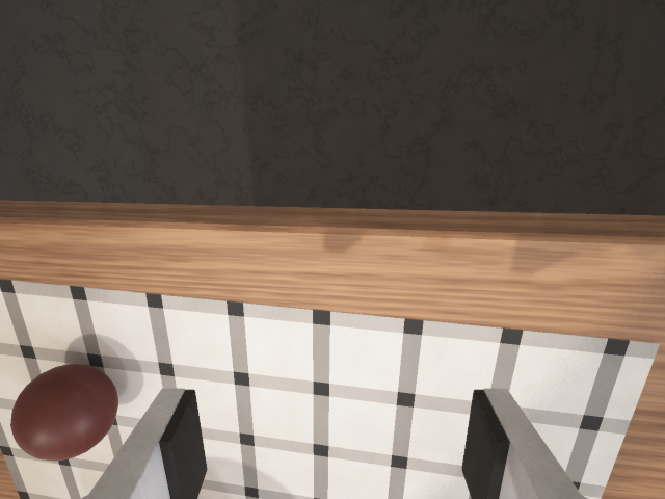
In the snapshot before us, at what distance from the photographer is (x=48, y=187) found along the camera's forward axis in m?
1.043

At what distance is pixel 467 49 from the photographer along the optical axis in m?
0.777

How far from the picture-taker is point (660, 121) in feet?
2.525

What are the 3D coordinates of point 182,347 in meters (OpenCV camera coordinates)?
(-0.067, 0.044, 0.183)

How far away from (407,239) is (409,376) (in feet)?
0.198

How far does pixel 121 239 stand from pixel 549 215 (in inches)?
6.76

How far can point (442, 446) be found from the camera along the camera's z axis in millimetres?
180

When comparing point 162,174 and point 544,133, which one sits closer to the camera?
point 544,133

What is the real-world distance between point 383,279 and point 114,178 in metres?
1.028

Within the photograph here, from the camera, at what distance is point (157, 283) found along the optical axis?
0.173 metres

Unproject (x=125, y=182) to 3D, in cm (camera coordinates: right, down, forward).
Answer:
(-50.8, -16.4, 100.1)

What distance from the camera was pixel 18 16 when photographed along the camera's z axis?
0.892 m

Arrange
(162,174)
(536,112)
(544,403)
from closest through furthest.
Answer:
(544,403)
(536,112)
(162,174)

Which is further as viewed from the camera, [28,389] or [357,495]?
[357,495]

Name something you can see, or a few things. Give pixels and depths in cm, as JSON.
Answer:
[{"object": "ball", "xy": [64, 412], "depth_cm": 16.5}]

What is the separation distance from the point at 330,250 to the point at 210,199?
0.885 m

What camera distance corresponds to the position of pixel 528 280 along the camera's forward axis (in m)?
0.146

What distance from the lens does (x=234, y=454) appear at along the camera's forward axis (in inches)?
8.03
